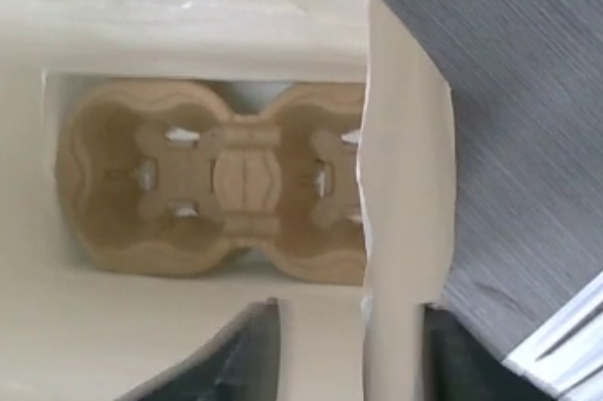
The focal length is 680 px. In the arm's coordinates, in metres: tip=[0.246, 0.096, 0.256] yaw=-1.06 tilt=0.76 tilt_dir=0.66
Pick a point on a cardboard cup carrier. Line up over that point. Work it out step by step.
Cardboard cup carrier: at (217, 174)
Going straight down, the gripper lands at: (423, 221)
Offset right in the image ≈ -0.110 m
Offset up in the image ≈ 0.026 m
Image right, in the arm's axes = (cos(yaw), sin(yaw)) = (cos(-1.06), sin(-1.06)) = (0.489, -0.872)
Image up, in the arm's axes = (-sin(yaw), cos(yaw)) = (0.872, 0.489)
Move = offset right × image right + offset up × image up = -0.110 × (0.489, -0.872) + 0.026 × (0.872, 0.489) = (-0.031, 0.109) m
Goal = tip + move = (0.246, 0.096) + (-0.031, 0.109) = (0.215, 0.205) m
Distance to move = √((-0.031)² + 0.109²) = 0.113 m
Lined up before moving (within 0.02 m)? 0.113 ≥ 0.02, so no
